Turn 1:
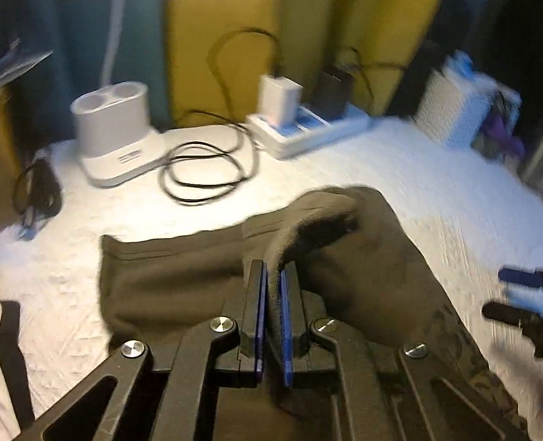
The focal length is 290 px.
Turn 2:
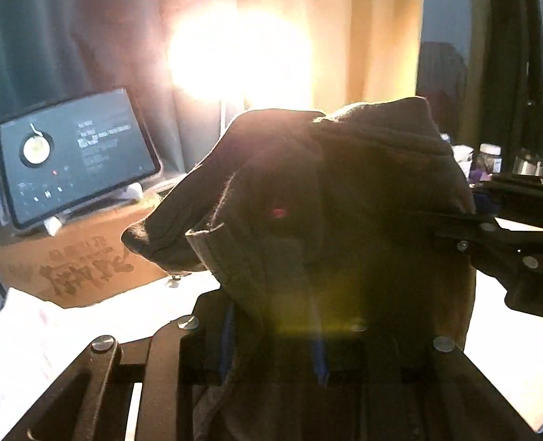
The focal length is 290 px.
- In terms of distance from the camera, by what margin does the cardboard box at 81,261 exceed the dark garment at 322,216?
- The cardboard box at 81,261 is farther from the camera than the dark garment at 322,216 by 206 millimeters.
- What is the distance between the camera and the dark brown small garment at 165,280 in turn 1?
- The distance from the camera to the dark brown small garment at 165,280 in turn 1 is 199 millimeters.
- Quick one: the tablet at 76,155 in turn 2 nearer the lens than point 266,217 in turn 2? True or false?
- False.
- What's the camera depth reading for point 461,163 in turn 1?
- The distance from the camera to point 461,163 in turn 1 is 404 millimeters.
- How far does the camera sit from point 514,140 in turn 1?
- Along the camera's viewing axis, point 514,140 in turn 1 is 439 millimeters out.
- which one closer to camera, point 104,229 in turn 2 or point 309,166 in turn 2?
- Checking point 104,229 in turn 2 against point 309,166 in turn 2, the one with less depth is point 309,166 in turn 2.
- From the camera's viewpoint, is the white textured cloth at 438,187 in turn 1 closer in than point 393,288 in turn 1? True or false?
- False.
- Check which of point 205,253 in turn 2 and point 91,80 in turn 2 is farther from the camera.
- Between point 205,253 in turn 2 and point 91,80 in turn 2, the one lying at greater depth is point 91,80 in turn 2.
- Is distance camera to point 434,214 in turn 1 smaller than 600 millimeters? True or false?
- True.
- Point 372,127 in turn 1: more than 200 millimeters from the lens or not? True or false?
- True.
